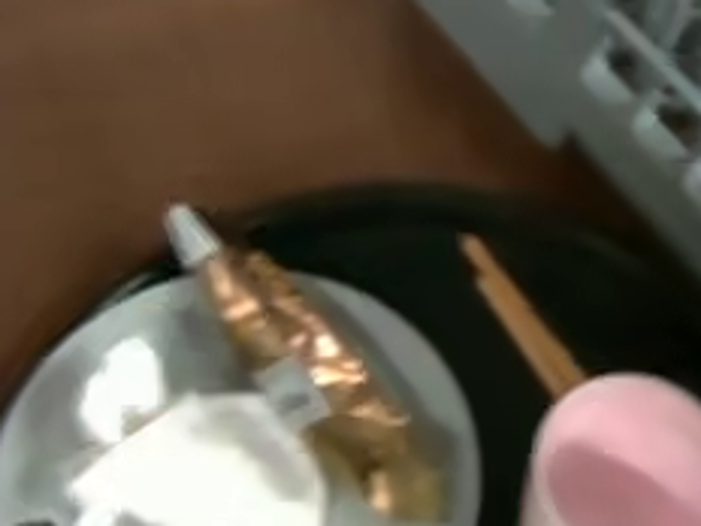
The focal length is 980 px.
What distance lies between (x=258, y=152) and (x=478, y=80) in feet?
0.447

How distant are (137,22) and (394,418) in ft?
0.939

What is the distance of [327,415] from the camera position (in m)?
0.423

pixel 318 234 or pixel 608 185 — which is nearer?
pixel 318 234

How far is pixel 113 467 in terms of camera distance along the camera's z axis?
1.279 feet

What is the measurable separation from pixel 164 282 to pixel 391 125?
160 mm

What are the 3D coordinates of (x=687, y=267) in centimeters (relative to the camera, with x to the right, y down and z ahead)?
(17.1, 0.3, 48.0)

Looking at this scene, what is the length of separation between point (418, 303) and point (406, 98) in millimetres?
138

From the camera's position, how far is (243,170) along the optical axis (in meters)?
0.525

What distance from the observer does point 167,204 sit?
0.510 metres

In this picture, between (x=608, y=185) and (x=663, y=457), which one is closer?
(x=663, y=457)

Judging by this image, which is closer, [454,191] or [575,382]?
[575,382]

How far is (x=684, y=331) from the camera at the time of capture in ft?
1.538

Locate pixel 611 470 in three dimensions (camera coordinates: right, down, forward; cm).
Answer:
(10.3, 8.2, 38.0)

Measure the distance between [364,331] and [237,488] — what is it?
0.295 ft

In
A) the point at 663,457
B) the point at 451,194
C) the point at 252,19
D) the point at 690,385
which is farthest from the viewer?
the point at 252,19

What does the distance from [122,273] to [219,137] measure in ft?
0.306

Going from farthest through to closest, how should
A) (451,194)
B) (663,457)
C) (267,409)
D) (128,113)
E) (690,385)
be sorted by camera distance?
(128,113), (451,194), (690,385), (267,409), (663,457)

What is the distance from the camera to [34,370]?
0.428 metres

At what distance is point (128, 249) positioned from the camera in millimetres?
494

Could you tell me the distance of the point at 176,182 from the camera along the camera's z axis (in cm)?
51.7

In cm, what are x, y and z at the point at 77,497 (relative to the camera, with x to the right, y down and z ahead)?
(-9.7, 8.6, 39.3)

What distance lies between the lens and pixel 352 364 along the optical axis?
42.9cm
